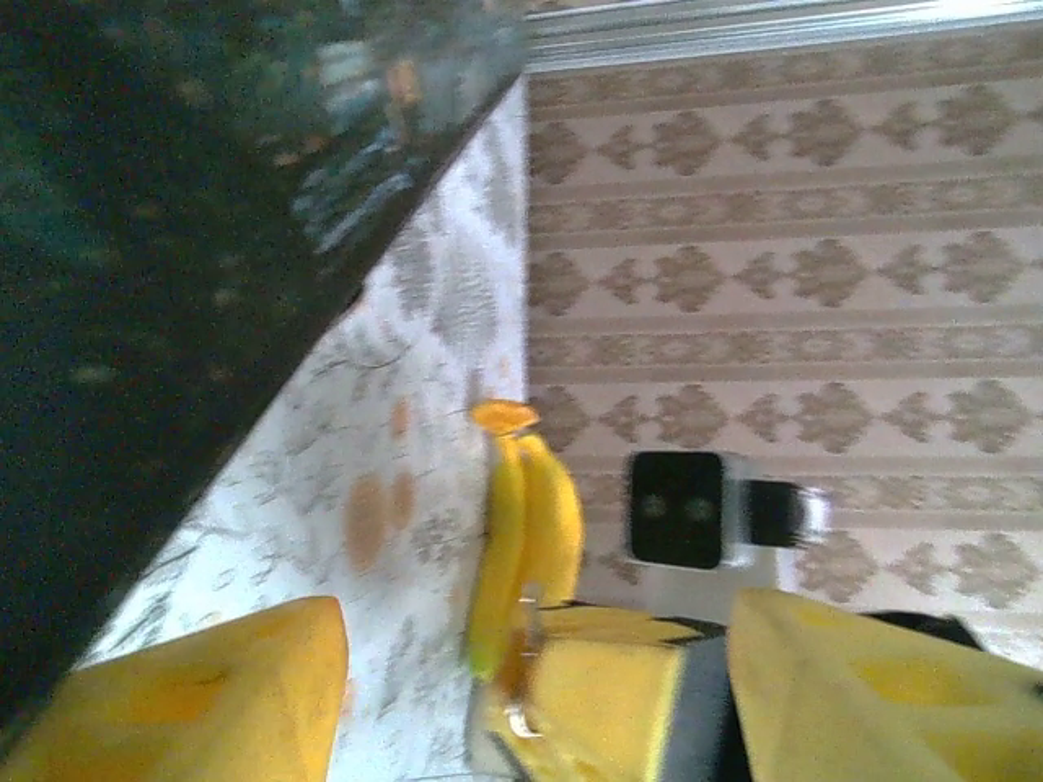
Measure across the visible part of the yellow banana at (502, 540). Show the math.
Physical span ≈ 15.3 cm
Opposite edges: (483, 680), (516, 444)
Apparent span = sqrt((516 - 483)^2 + (680 - 444)^2) = 238 px
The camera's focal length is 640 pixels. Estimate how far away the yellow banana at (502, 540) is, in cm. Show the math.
Depth = focal length * physical span / apparent span = 640 * 15.3 / 238 = 41.1 cm
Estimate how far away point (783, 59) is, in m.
0.638
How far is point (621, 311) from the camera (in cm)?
65.1
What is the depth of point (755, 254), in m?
0.631
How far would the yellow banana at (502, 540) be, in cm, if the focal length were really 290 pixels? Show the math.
Depth = focal length * physical span / apparent span = 290 * 15.3 / 238 = 18.6 cm
